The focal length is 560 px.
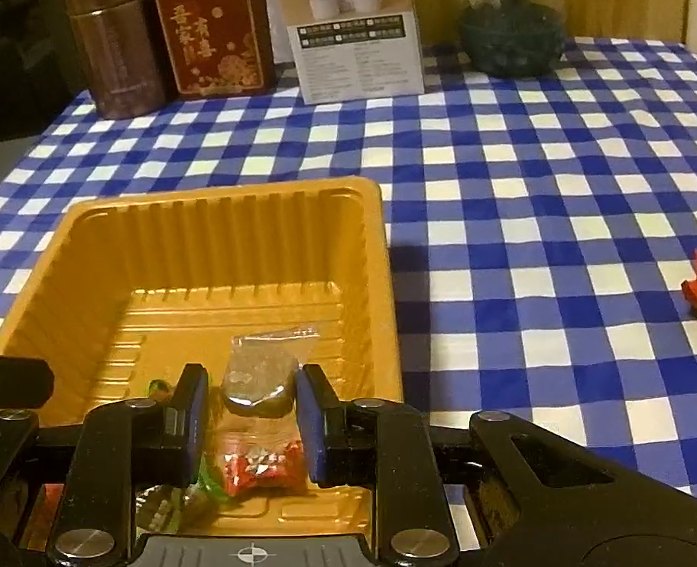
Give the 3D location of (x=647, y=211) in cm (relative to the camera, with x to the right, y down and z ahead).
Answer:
(23.5, -5.0, 39.9)

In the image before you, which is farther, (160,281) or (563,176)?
(563,176)

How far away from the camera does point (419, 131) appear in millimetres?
525

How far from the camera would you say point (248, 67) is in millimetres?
605

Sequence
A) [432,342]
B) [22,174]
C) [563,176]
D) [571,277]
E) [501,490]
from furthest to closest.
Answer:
[22,174]
[563,176]
[571,277]
[432,342]
[501,490]

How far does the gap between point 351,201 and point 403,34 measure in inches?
10.82

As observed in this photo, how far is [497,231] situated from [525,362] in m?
0.121

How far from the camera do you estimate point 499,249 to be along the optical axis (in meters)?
0.389

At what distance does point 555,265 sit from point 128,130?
476 mm

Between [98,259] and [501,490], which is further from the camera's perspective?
[98,259]

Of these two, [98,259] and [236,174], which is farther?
[236,174]

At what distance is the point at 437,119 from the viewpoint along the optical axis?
21.13 inches

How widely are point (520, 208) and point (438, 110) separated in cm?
17.7

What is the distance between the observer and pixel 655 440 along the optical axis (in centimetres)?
26.2

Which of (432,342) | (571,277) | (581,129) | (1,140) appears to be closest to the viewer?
(432,342)

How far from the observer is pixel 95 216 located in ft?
1.188

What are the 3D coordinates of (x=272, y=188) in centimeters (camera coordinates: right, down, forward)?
(-4.9, -6.1, 36.4)

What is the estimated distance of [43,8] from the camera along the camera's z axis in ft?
2.278

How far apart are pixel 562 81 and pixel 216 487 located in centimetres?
53.9

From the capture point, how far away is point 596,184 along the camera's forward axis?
1.424ft

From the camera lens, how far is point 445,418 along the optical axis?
29.3 cm

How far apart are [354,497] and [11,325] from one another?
20.6cm

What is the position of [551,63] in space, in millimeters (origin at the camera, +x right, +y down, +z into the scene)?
(234, -237, 578)
